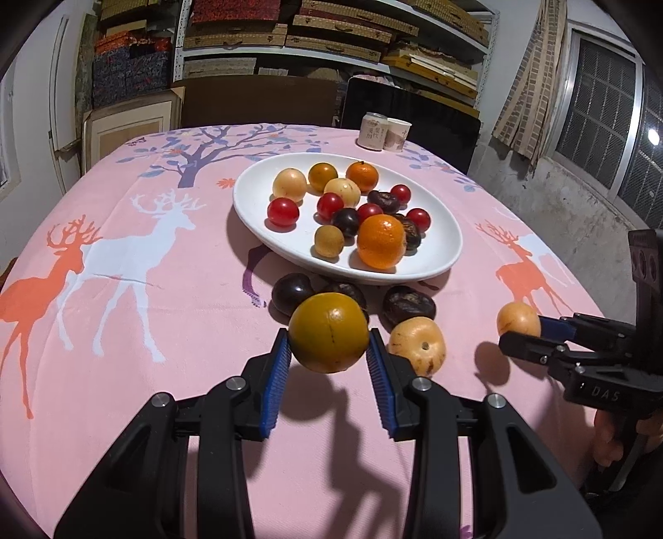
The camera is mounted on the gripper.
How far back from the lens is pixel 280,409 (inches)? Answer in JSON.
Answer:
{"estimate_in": 5.2}
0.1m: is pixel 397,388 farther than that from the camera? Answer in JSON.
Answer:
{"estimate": false}
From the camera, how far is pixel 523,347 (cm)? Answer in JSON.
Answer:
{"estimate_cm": 13.2}
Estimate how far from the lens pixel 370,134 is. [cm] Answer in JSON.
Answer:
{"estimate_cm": 53.9}
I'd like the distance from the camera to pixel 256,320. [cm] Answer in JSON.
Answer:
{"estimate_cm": 17.4}
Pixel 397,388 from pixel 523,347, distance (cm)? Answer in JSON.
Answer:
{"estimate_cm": 12.5}
